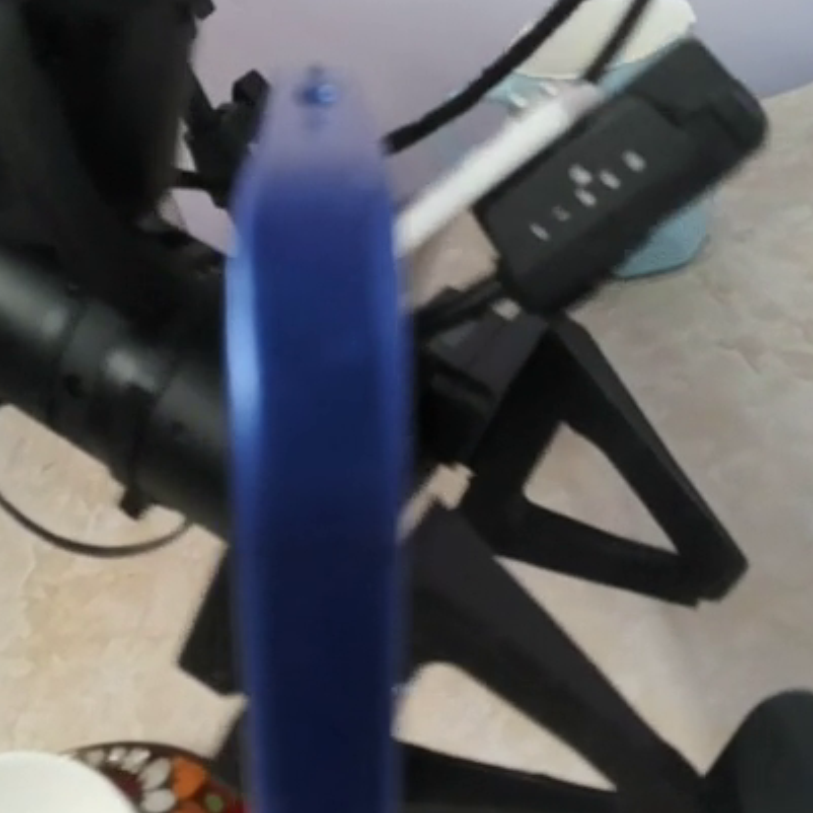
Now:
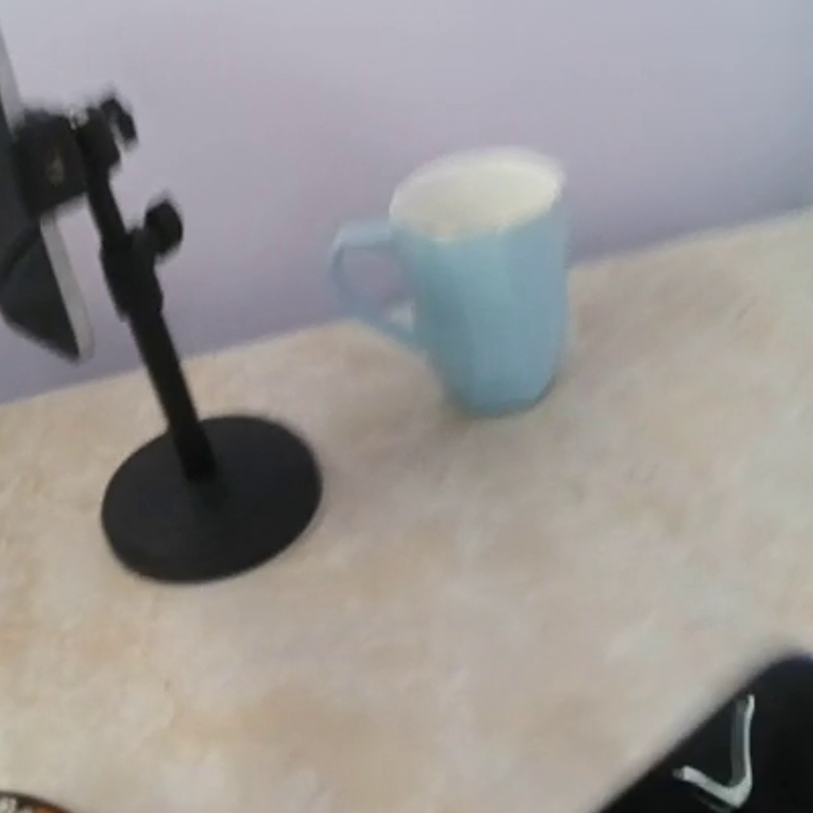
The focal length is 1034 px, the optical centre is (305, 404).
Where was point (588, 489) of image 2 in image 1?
[763, 347]
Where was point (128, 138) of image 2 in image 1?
[202, 1]
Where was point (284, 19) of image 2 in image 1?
out of view
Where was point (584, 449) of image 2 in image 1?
[752, 304]
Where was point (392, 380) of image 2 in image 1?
hidden
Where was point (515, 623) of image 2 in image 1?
hidden
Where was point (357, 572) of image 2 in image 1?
hidden
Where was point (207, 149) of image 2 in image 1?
[297, 31]
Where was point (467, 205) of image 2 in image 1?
[590, 48]
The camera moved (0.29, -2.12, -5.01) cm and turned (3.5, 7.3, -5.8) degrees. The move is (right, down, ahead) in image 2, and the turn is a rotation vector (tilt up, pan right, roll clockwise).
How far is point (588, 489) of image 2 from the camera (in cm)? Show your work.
Match in image 1: (763, 347)
Lens distortion: too large to triangulate
Depth by eye ≈ 47.1 cm
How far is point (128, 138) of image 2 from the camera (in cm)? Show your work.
Match in image 1: (202, 1)
Lens distortion: too large to triangulate
Depth by eye ≈ 41.4 cm
